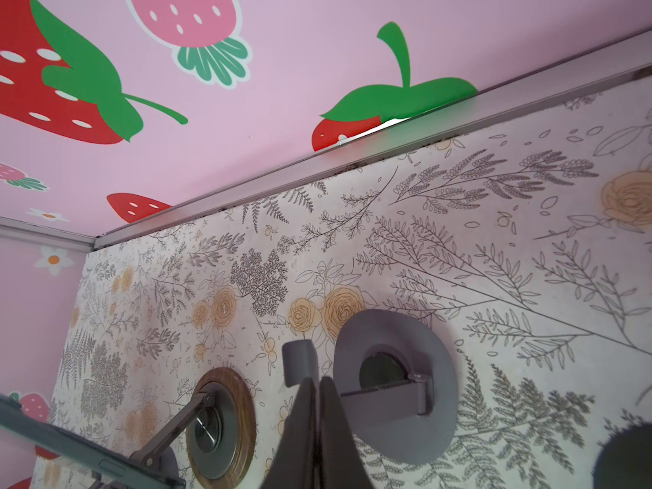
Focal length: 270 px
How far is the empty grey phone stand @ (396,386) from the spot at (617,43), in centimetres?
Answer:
Approximately 23.2 cm.
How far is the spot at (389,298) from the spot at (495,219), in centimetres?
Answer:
Approximately 8.1 cm.
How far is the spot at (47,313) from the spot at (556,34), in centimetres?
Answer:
Approximately 87.5 cm.
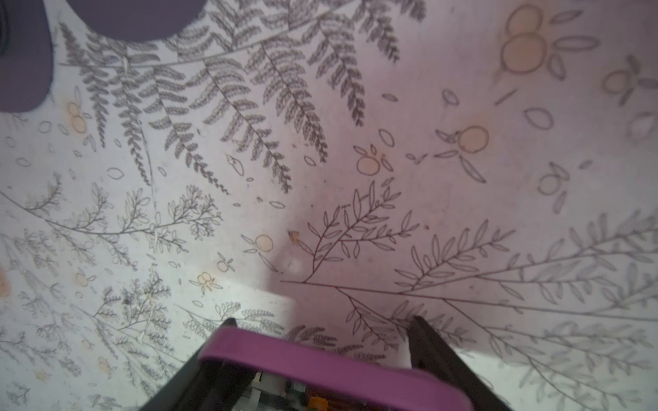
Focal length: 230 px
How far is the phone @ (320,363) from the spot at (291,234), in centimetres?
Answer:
Approximately 5.1 cm.
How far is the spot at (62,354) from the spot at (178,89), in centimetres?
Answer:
Approximately 22.2 cm.
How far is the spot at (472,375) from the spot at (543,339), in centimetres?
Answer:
Approximately 4.5 cm.
